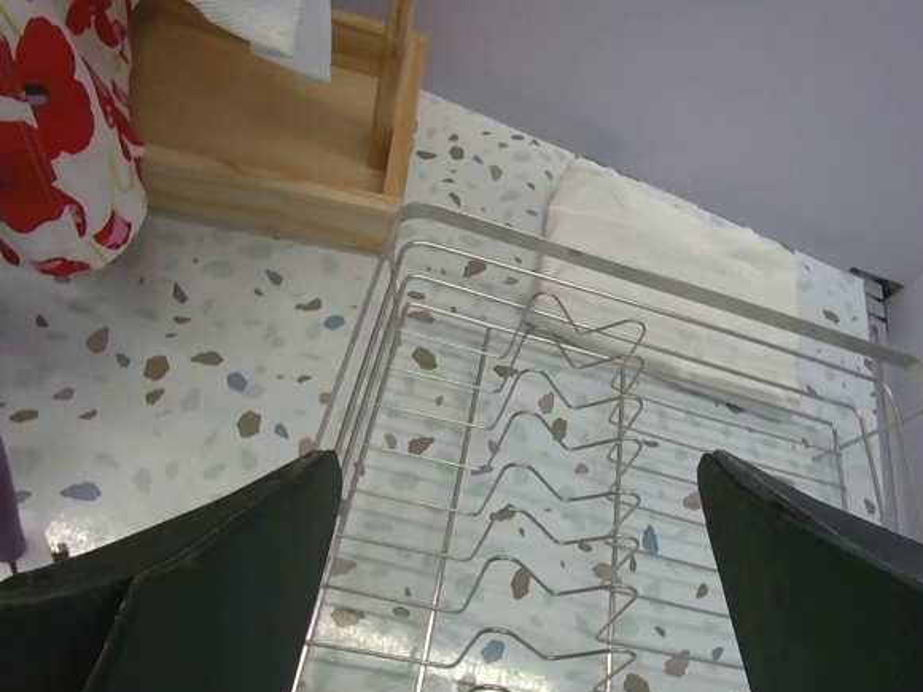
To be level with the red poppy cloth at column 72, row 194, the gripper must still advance 7in.
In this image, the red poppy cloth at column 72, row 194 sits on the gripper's left.
